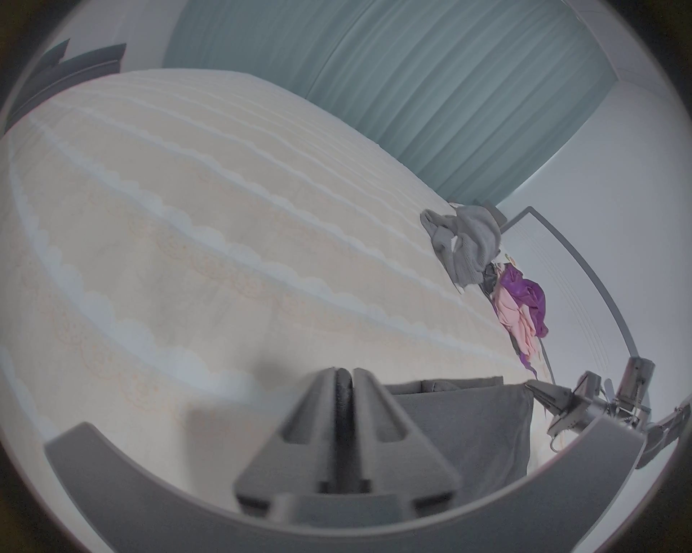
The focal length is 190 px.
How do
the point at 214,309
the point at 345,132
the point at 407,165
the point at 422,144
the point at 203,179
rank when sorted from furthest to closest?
the point at 407,165, the point at 422,144, the point at 345,132, the point at 203,179, the point at 214,309

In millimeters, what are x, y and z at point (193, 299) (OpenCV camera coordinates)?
(-82, 12, 83)

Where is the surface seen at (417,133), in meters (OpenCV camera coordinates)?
(0.508, -1.004, 1.059)

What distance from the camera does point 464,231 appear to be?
332 millimetres

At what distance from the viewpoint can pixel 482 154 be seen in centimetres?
104.6

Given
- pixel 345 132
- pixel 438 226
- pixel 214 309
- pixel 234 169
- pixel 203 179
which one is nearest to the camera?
pixel 214 309

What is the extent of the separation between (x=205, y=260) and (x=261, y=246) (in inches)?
1.59

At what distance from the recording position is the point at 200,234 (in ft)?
0.34

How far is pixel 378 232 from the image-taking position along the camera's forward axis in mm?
239

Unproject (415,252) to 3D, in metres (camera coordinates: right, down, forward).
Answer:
(0.105, -0.036, 0.270)

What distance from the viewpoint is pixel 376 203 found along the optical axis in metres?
0.30

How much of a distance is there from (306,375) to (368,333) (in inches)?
2.29

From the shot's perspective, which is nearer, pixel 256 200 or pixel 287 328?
pixel 287 328

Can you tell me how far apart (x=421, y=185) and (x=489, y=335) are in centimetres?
77.0

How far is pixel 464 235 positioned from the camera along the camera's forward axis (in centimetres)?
31.6

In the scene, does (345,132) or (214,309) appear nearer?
(214,309)

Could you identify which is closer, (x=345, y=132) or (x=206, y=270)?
(x=206, y=270)

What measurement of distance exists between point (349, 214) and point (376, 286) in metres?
0.10

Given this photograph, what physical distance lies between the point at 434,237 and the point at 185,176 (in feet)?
1.28

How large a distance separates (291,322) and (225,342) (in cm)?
4.0

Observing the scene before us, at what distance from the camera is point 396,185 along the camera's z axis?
0.46 metres

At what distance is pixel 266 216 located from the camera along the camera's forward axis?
0.475 ft

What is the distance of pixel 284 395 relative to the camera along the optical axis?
85 mm
